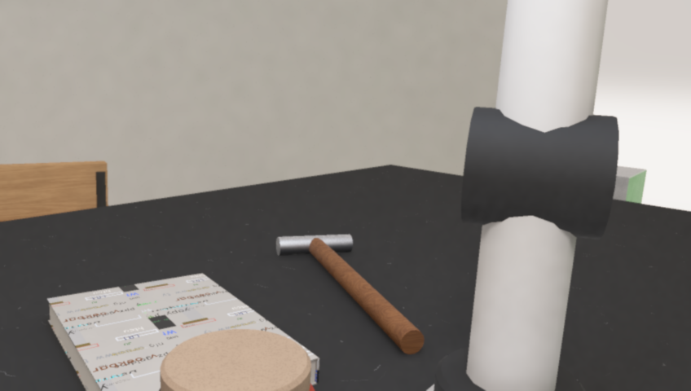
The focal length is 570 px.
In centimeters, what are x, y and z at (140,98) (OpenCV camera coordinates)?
(-100.4, -47.3, 278.5)

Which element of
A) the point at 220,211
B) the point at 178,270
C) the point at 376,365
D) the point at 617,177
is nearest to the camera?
the point at 376,365

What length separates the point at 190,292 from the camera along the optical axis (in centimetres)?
60.0

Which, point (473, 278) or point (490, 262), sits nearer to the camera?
point (490, 262)

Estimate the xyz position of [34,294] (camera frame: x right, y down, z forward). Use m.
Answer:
(-0.346, 0.110, 0.632)

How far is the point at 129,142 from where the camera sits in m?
2.79

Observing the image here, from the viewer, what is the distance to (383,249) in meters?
0.88

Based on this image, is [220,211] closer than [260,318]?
No

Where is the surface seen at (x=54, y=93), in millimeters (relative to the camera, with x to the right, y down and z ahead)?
(-1307, -459, 2552)

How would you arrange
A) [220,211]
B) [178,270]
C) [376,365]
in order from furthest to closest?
[220,211] → [178,270] → [376,365]

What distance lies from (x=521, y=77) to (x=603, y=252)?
0.67 m

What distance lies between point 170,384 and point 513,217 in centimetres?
24.3

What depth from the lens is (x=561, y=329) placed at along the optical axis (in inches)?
16.10

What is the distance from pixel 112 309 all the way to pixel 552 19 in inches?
18.03

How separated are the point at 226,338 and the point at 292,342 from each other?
35mm

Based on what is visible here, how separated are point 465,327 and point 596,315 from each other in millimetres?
173

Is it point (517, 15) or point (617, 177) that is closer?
point (517, 15)

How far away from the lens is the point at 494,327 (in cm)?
40.4

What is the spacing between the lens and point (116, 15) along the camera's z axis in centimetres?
264.6

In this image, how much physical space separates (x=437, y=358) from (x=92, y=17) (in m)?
2.58

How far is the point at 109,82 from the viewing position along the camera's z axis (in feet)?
8.81

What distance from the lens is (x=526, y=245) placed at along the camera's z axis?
0.38 metres

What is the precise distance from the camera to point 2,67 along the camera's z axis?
95.04 inches
